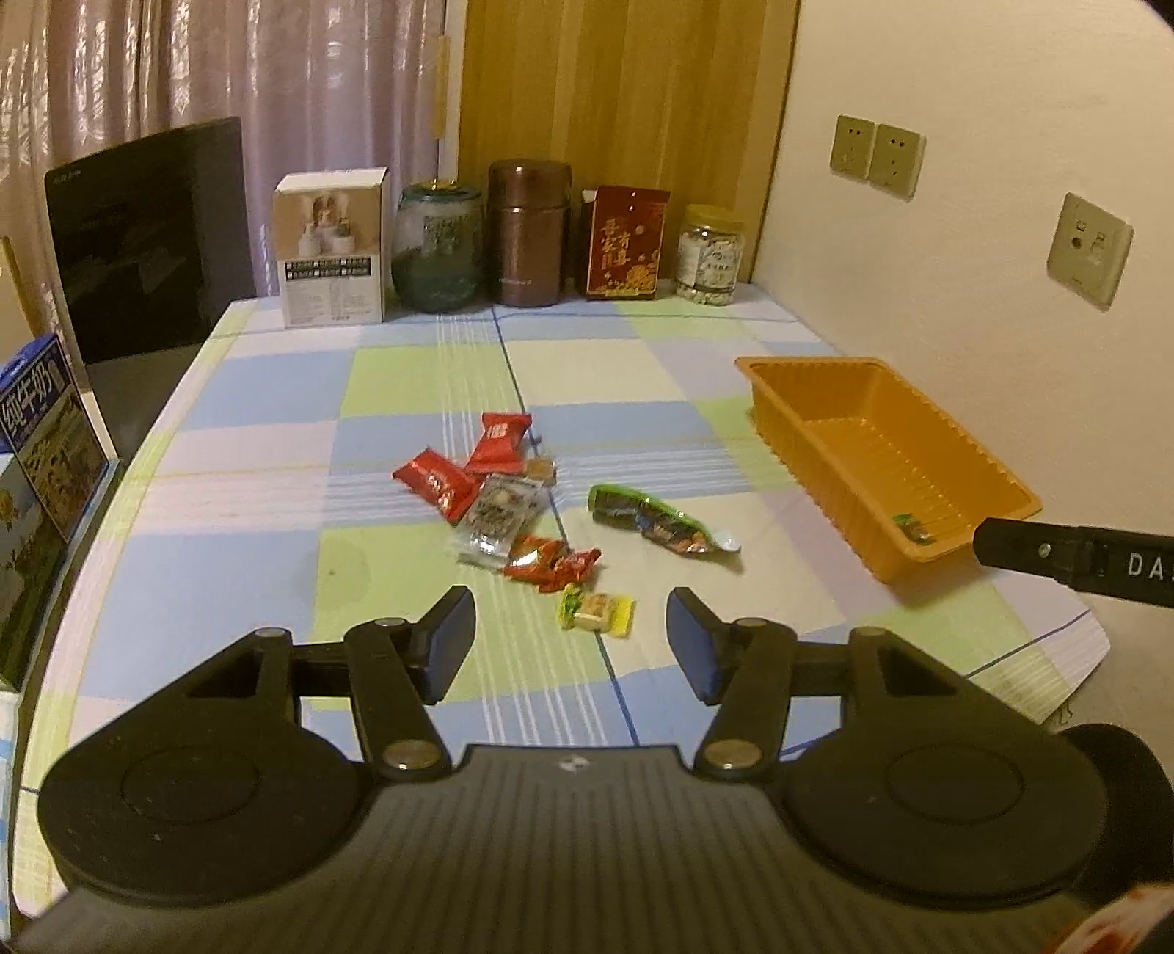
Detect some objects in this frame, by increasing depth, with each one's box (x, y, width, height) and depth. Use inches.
- yellow wrapped candy: [558, 584, 77, 54]; 12.8 in
- red snack packet: [503, 535, 98, 58]; 13.9 in
- clear plastic snack packet: [453, 475, 92, 96]; 14.2 in
- green snack packet: [588, 484, 152, 71]; 15.1 in
- red snack packet: [392, 448, 89, 76]; 15.4 in
- red snack packet: [465, 412, 67, 62]; 17.2 in
- orange plastic basket: [736, 357, 305, 225]; 18.5 in
- white cardboard box: [272, 168, 115, 159]; 21.6 in
- black monitor: [45, 117, 210, 339]; 24.2 in
- brown metal canister: [486, 159, 86, 148]; 24.8 in
- green glass jar: [390, 181, 92, 132]; 25.1 in
- red paper box: [584, 186, 86, 113]; 27.3 in

